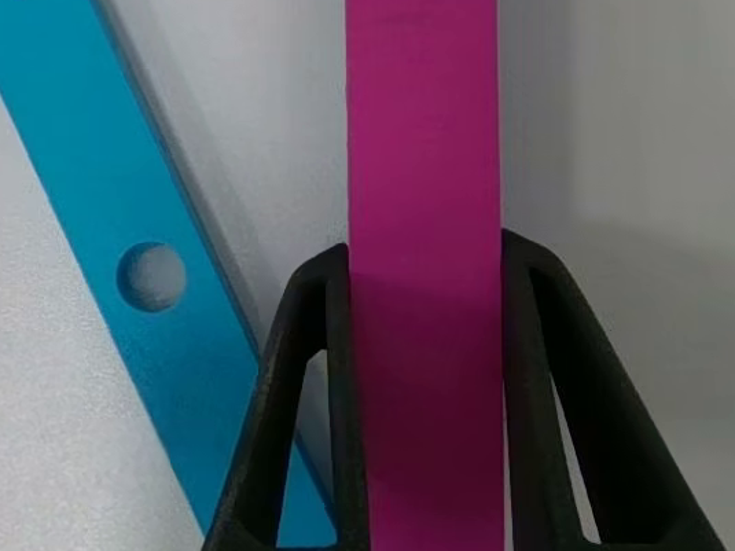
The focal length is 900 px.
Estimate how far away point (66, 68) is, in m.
0.129
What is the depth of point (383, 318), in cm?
11.6
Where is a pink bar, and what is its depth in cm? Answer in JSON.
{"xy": [418, 80], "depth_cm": 11.3}
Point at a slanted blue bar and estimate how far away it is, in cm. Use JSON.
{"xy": [98, 204], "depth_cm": 12.8}
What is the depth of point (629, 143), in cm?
12.8
